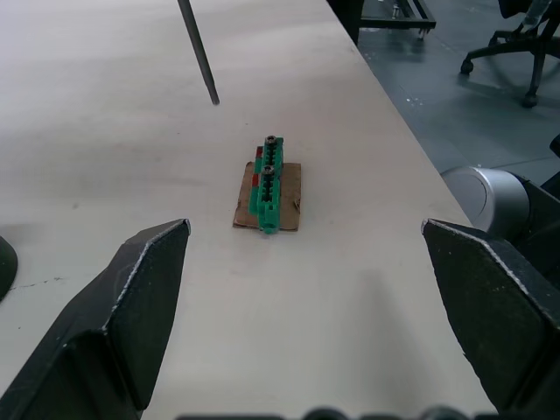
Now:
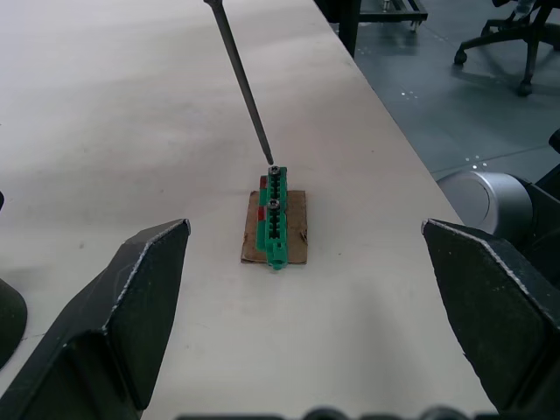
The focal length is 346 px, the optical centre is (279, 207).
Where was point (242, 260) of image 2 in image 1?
[234, 224]
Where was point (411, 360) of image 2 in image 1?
[397, 323]
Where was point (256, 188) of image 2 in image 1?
[252, 158]
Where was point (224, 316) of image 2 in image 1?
[213, 274]
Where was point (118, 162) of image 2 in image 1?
[118, 131]
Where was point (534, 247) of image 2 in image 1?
[530, 243]
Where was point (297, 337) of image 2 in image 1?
[284, 297]
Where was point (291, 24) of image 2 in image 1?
[297, 13]
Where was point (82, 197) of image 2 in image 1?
[80, 161]
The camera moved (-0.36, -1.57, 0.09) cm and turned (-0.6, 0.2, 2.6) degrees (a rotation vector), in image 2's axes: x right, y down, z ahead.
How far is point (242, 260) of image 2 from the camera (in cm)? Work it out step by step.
Same point in image 1: (234, 224)
Lens distortion: small
Without the rotation = (234, 224) rotated by (0.6, -0.2, -2.6) degrees = (234, 222)
Shift in y = 222 - 260 = -38 px
Pixels from centre = 222 - 207 = 15 px
Depth = (focal length · move down - pixels from centre · move ahead) / shift = (346 · (-1.57) - 15 · 0.09) / (-38) = (-543.22 - 1.35) / (-38) = -544.57 / (-38) = 14.3 cm
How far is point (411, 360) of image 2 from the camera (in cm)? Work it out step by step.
Same point in image 1: (397, 323)
Lens distortion: small
Without the rotation = (397, 323) rotated by (0.6, -0.2, -2.6) degrees = (400, 313)
Shift in y = 313 - 360 = -47 px
Pixels from centre = 313 - 207 = 106 px
Depth = (focal length · move down - pixels from centre · move ahead) / shift = (346 · (-1.57) - 106 · 0.09) / (-47) = (-543.22 - 9.54) / (-47) = -552.76 / (-47) = 11.8 cm
